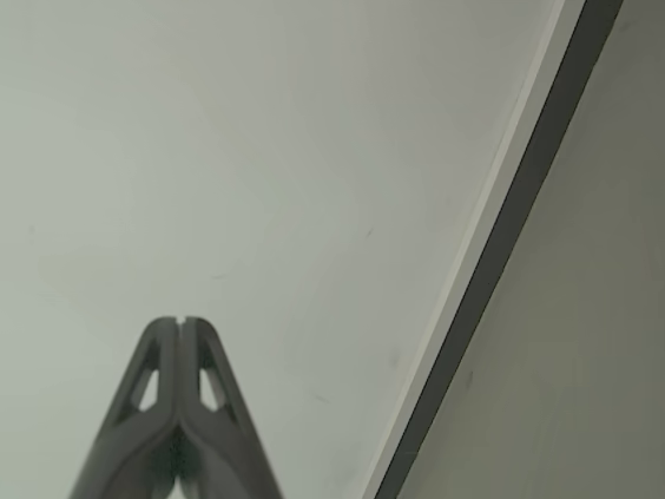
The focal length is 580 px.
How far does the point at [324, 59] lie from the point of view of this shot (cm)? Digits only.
61.9
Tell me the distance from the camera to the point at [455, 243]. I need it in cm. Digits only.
78.2
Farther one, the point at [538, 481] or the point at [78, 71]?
point at [538, 481]
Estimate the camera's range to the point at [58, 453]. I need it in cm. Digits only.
78.6
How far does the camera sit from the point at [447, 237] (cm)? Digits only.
77.2
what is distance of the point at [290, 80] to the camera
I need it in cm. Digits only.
62.0
